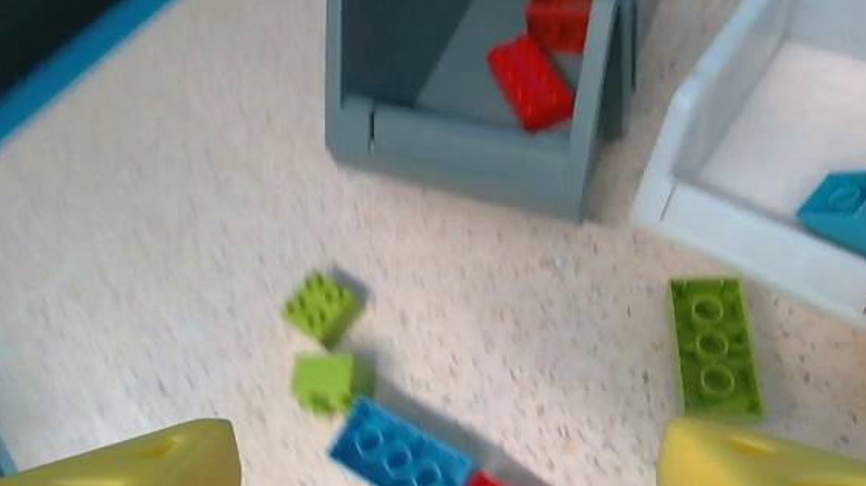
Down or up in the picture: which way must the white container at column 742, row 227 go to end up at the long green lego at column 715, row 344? down
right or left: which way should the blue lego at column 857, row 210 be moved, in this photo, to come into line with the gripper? left
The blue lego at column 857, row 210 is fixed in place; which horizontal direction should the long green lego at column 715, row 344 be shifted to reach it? right
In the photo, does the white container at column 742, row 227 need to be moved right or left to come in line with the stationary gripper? left
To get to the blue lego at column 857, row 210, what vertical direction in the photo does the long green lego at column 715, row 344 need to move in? up
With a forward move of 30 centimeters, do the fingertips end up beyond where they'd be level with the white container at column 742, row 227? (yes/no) yes
